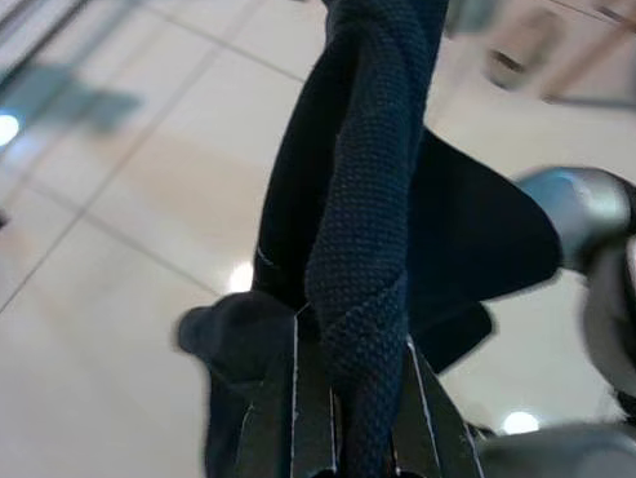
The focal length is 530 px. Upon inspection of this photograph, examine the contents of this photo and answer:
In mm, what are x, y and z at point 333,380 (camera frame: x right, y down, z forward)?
(2, 20, 73)

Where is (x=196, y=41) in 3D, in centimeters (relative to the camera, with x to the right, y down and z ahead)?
(-27.4, -44.5, 117.0)

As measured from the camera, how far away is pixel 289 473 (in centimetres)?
6.4

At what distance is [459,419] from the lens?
0.073m

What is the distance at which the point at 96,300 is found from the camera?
0.929 m

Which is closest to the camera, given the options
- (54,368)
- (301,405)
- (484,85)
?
(301,405)

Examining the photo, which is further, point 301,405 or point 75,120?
point 75,120

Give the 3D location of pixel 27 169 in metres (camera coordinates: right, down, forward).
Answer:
(-0.583, -0.139, 1.022)

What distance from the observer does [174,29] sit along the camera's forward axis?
1.183m

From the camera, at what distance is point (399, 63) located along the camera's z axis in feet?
0.297

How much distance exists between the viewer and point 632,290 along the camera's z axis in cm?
31.1

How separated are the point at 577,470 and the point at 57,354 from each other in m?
0.832

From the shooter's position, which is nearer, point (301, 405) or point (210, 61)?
point (301, 405)

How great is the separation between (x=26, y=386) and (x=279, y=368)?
3.132 feet

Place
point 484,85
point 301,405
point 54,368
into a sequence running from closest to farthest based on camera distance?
point 301,405, point 54,368, point 484,85

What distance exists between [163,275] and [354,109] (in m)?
0.916

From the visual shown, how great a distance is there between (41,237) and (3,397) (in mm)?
296

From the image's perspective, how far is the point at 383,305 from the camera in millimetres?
74

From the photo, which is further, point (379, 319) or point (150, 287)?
point (150, 287)

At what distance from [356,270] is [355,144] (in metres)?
0.022

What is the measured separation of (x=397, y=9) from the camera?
9.5 cm

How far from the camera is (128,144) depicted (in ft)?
3.485
